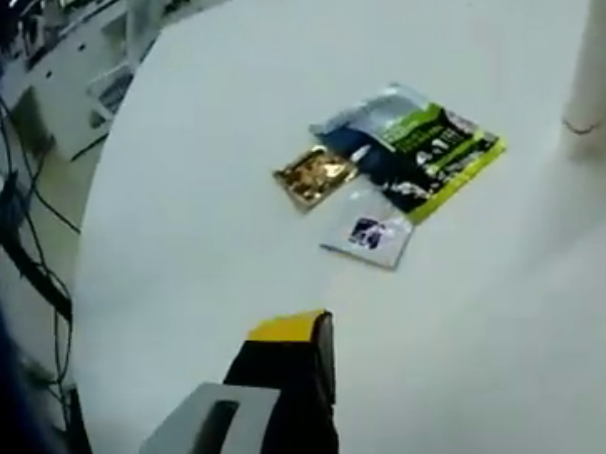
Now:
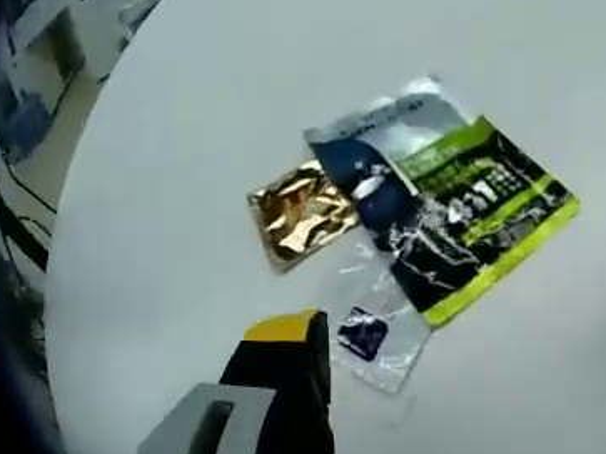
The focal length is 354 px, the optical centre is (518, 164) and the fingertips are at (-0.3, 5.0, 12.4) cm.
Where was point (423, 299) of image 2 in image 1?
[407, 207]
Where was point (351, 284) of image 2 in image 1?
[357, 207]
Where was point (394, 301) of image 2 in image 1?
[387, 212]
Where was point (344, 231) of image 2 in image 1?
[348, 180]
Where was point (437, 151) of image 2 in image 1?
[404, 126]
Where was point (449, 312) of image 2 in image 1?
[425, 213]
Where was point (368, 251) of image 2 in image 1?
[366, 188]
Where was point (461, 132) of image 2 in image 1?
[419, 113]
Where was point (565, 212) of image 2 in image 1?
[496, 149]
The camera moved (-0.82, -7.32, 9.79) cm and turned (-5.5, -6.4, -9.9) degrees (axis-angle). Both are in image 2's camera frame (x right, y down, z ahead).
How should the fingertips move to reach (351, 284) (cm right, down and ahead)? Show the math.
In image 1: (357, 207)
Lens distortion: too large to triangulate
Depth by eye ≈ 16.4 cm
Right of the camera ≈ -8.8 cm
Down from the camera ≈ 6.3 cm
Offset = (right, down, depth) − fingertips = (-8.8, 6.3, 16.4) − (-0.3, 5.0, 12.4) = (-8.5, 1.3, 4.0) cm
Between the fingers? no
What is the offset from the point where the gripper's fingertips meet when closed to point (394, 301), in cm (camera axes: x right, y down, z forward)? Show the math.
In image 1: (387, 212)
Lens distortion: too large to triangulate
Depth by eye ≈ 16.4 cm
Right of the camera ≈ -6.3 cm
Down from the camera ≈ 7.0 cm
Offset = (right, down, depth) − fingertips = (-6.3, 7.0, 16.4) − (-0.3, 5.0, 12.4) = (-6.0, 2.0, 4.0) cm
Between the fingers? no
